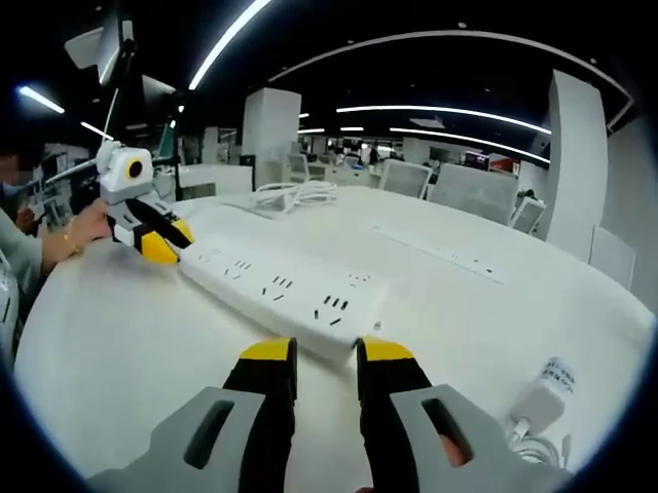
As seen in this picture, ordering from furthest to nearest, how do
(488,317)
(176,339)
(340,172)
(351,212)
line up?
(340,172), (351,212), (488,317), (176,339)

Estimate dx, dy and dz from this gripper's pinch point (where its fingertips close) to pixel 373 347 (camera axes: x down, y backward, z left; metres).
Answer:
(-0.008, 0.034, -0.010)

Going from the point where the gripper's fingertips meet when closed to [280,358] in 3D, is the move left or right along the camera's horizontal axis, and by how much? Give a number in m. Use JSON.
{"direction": "left", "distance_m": 0.031}

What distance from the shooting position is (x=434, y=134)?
4.006 meters

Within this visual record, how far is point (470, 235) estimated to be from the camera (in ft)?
1.444

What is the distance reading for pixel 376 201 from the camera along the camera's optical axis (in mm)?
690

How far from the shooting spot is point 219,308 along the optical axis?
0.163m

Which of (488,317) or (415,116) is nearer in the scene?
(488,317)

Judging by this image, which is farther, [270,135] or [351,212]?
[270,135]

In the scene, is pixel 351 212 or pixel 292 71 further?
pixel 292 71

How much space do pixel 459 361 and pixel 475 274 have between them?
18.7 centimetres

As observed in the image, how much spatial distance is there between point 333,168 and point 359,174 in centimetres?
50.1

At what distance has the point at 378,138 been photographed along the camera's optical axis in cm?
451.5

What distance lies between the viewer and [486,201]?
787 mm

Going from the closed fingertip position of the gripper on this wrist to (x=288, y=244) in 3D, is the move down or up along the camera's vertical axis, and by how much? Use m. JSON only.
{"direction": "up", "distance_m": 0.059}

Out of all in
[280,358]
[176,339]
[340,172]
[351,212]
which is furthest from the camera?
[340,172]

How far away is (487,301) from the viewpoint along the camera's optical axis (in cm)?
20.0

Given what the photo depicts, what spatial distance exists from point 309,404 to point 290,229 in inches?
11.67

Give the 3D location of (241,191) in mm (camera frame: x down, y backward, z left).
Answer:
(-564, -2021, 877)

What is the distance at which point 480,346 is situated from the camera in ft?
0.452

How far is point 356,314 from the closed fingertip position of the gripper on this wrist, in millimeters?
20

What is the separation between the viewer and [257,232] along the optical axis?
335 millimetres

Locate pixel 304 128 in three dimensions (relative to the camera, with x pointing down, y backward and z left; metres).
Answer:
(-2.948, -4.811, 0.576)

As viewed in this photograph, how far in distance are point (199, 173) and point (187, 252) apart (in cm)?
198.5

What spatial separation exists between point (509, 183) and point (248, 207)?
102.0cm

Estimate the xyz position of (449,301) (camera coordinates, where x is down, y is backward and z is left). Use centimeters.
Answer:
(5.8, -20.1, -13.0)

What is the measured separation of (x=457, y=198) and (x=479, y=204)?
0.128 m
